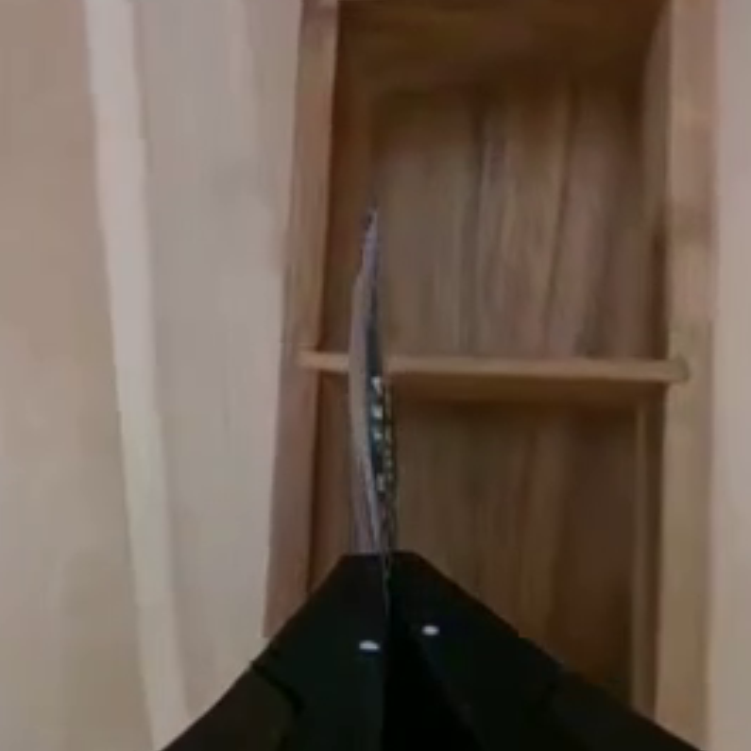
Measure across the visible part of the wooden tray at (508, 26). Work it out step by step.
Actual size ≈ 7.7 cm
Edges: (288, 317), (710, 324)
Size in pixels = sqrt((710 - 288)^2 + (324 - 317)^2) = 422 px
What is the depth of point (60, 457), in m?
0.239
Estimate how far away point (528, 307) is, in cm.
21.0
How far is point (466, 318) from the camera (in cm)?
21.3
